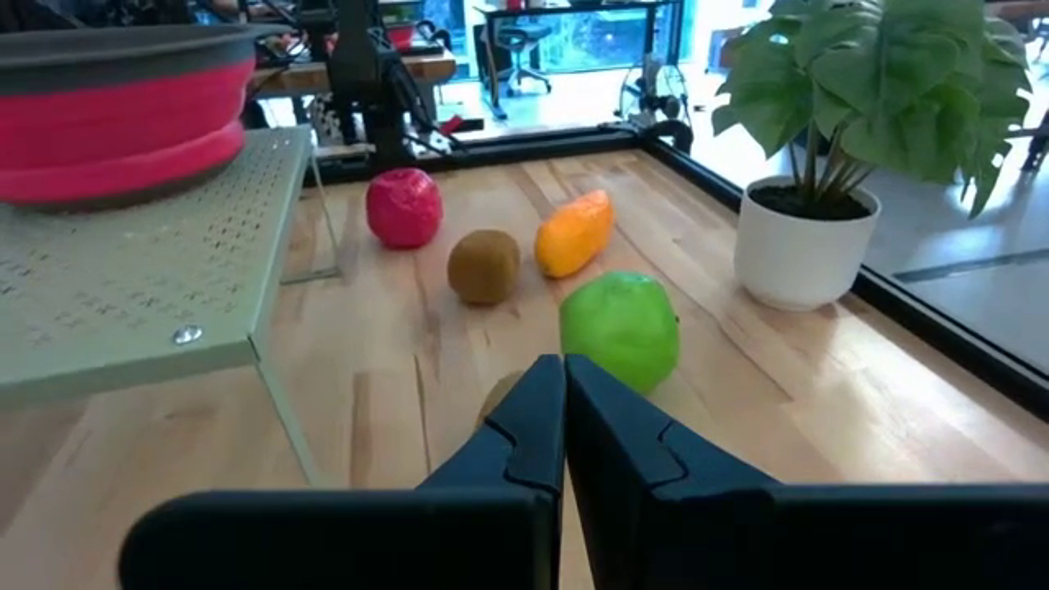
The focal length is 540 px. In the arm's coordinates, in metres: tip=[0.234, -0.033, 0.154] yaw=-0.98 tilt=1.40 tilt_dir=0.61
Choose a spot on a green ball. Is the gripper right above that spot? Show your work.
Green ball: pixel (622, 328)
Where the gripper would land: below the image
Error right in the image ≈ 0.039 m
Error up in the image ≈ 0.171 m
Image right, in the arm's axes = (cos(yaw), sin(yaw)) = (cos(-0.98), sin(-0.98)) = (0.557, -0.830)
Image up, in the arm's axes = (-sin(yaw), cos(yaw)) = (0.830, 0.557)
Move = error right × image right + error up × image up = 0.039 × (0.557, -0.830) + 0.171 × (0.830, 0.557) = (0.164, 0.063) m
Target = tip + move = (0.234, -0.033) + (0.164, 0.063) = (0.398, 0.030) m
Distance to move = √(0.164² + 0.063²) = 0.176 m
Lined up (within 0.02 m)? 0.176 ≥ 0.02, so no
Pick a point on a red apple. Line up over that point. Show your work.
Red apple: pixel (402, 208)
Where the gripper would land: below the image
Error right in the image ≈ -0.135 m
Error up in the image ≈ 0.396 m
Image right, in the arm's axes = (cos(yaw), sin(yaw)) = (cos(-0.98), sin(-0.98)) = (0.557, -0.830)
Image up, in the arm's axes = (-sin(yaw), cos(yaw)) = (0.830, 0.557)
Move = error right × image right + error up × image up = -0.135 × (0.557, -0.830) + 0.396 × (0.830, 0.557) = (0.253, 0.333) m
Target = tip + move = (0.234, -0.033) + (0.253, 0.333) = (0.487, 0.300) m
Distance to move = √(0.253² + 0.333²) = 0.418 m
Lined up before the move (within 0.02 m)? 0.418 ≥ 0.02, so no
